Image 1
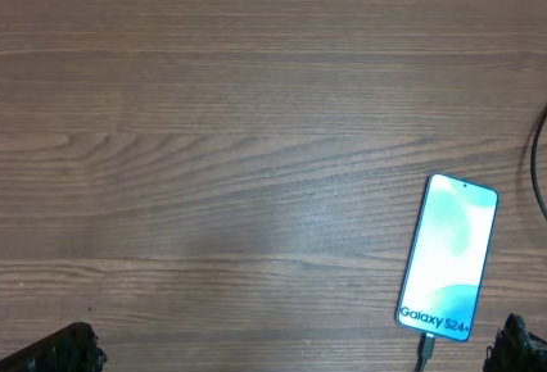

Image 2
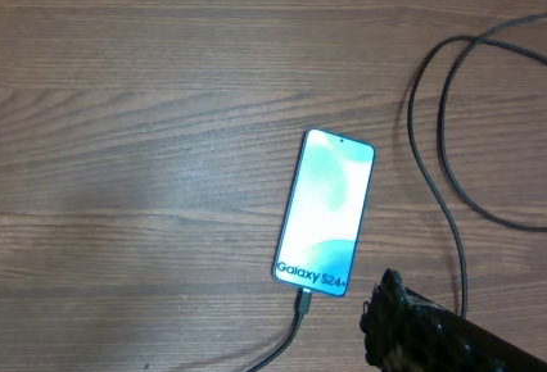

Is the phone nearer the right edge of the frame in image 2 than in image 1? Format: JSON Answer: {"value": "no"}
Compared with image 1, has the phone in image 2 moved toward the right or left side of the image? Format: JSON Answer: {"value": "left"}
